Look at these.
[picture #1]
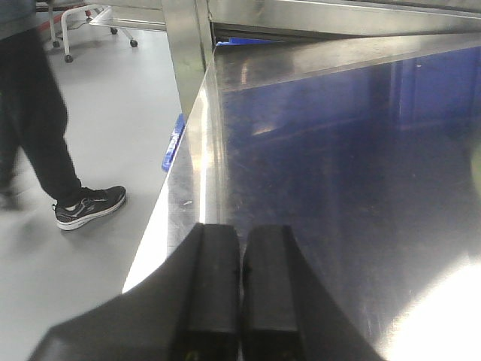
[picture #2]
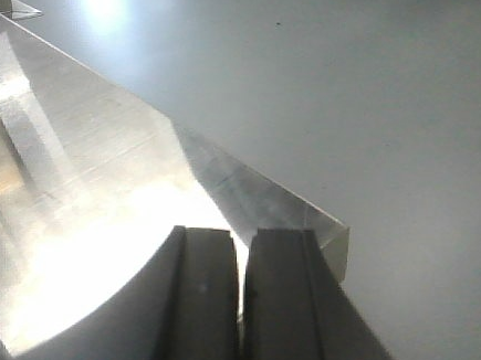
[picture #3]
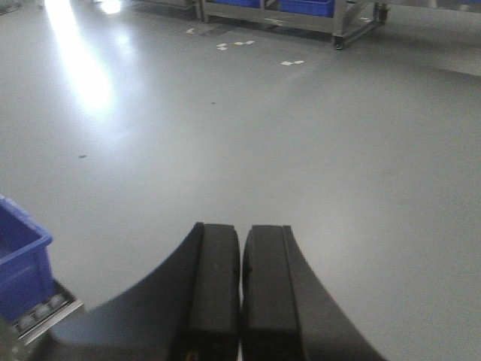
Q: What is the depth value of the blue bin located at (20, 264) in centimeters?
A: Approximately 75.8 cm.
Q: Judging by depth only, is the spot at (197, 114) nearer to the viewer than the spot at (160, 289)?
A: no
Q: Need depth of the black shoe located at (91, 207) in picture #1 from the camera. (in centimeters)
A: It's roughly 148.2 cm from the lens.
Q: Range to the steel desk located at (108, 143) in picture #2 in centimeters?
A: The depth is 36.2 cm.
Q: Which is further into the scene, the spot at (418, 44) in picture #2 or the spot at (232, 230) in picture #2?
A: The spot at (418, 44) in picture #2, I'd say.
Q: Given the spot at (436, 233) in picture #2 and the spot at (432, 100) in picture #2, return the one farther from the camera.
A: The spot at (432, 100) in picture #2, it's more distant.
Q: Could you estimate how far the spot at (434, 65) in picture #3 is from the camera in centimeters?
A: 228.4 cm from the camera.
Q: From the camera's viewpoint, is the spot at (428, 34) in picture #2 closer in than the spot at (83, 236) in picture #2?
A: no
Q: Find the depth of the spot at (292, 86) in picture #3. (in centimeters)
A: It's roughly 221.9 cm from the lens.
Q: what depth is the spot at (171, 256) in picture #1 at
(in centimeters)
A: Around 9.5 cm.
